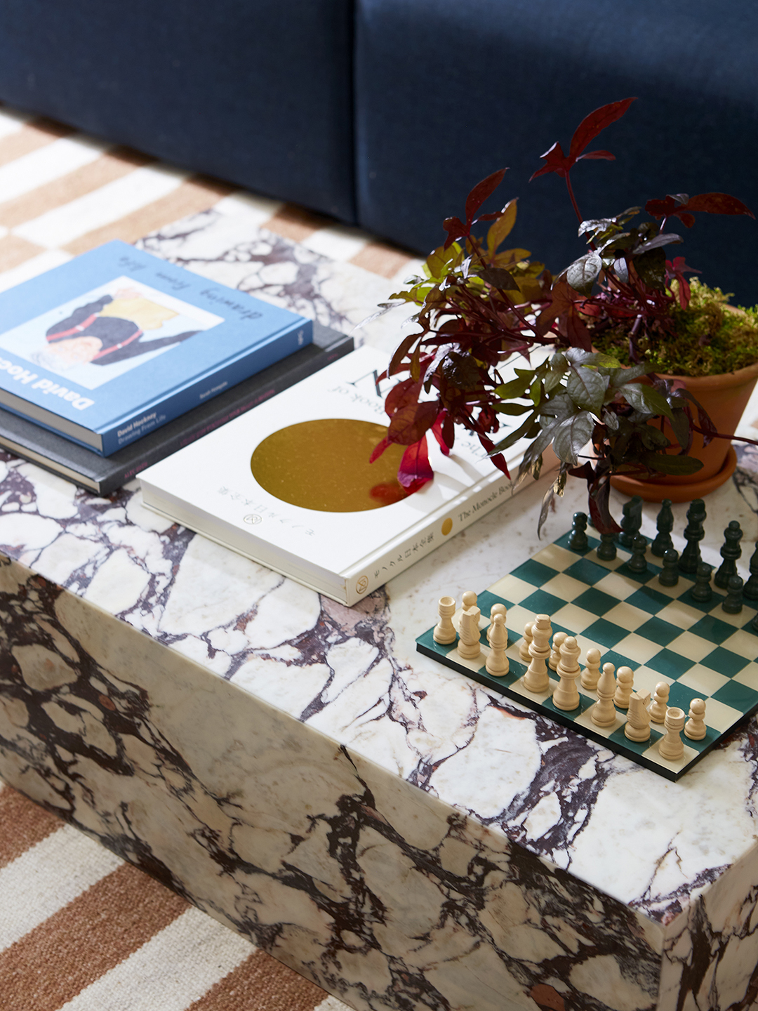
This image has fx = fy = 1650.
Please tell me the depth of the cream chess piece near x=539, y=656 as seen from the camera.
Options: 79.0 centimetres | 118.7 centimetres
118.7 centimetres
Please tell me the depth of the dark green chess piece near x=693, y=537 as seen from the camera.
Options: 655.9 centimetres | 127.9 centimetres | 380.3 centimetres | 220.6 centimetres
127.9 centimetres
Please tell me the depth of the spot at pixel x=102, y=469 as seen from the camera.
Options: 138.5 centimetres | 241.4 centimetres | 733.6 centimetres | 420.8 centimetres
138.5 centimetres
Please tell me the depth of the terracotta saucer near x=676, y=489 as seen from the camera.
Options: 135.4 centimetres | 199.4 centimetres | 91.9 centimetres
135.4 centimetres
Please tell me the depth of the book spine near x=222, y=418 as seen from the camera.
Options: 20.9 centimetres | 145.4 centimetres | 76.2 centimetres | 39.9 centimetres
145.4 centimetres
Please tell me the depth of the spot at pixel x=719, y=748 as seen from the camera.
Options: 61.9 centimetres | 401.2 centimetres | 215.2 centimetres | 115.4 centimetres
115.4 centimetres
